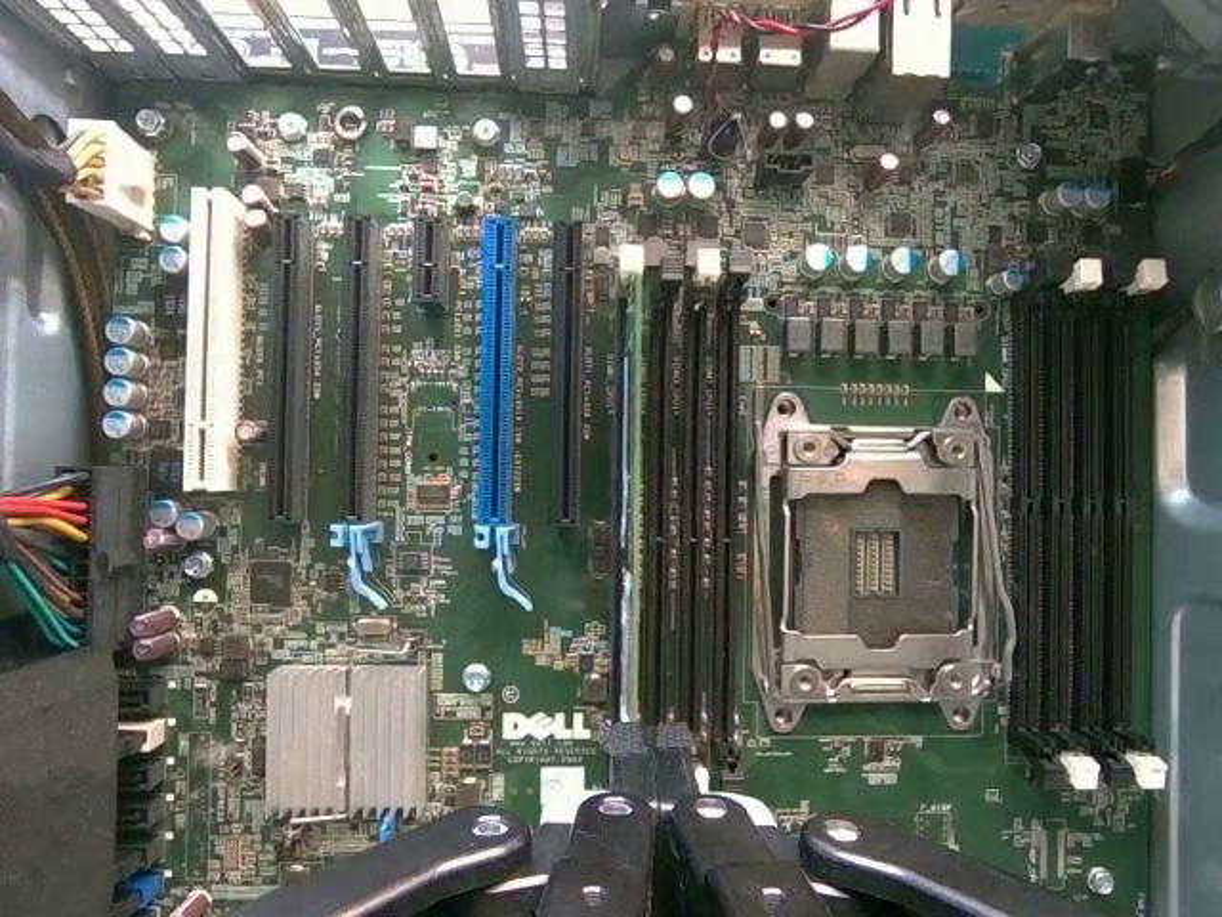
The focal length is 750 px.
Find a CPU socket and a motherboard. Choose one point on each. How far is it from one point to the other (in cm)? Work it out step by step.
CPU socket: pixel (875, 535), depth ~ 23.3 cm
Motherboard: pixel (554, 421), depth ~ 22.8 cm
Gap across the image ~ 10.5 cm
Depth gap = 23.3 - 22.8 = 0.5 cm
Total distance = sqrt(gap across the image**2 + depth gap**2) = sqrt(10.5**2 + 0.5**2) = 10.5 cm
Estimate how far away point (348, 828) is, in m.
0.225
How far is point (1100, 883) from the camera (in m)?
0.237
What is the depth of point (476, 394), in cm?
23.1
